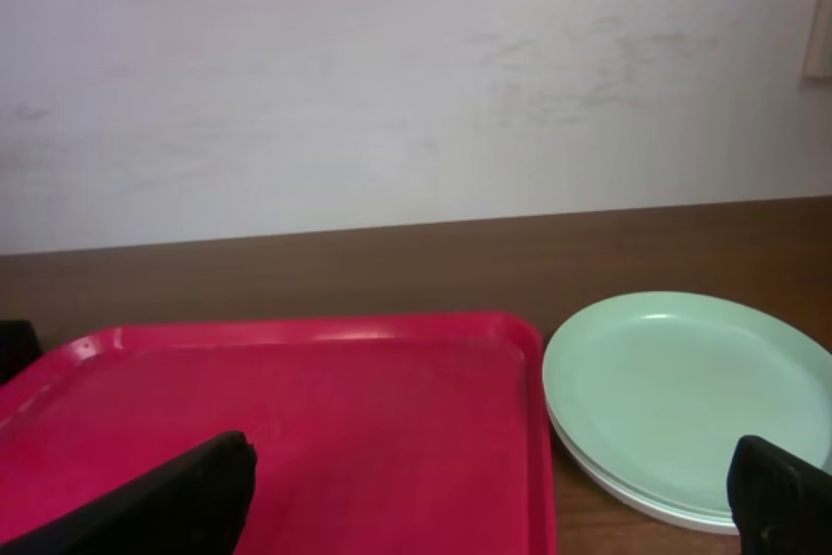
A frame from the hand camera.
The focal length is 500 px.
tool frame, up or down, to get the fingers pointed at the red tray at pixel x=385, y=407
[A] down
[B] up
A
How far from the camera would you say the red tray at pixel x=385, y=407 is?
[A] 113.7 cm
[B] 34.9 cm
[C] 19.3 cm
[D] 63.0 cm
B
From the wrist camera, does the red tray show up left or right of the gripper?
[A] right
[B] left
B
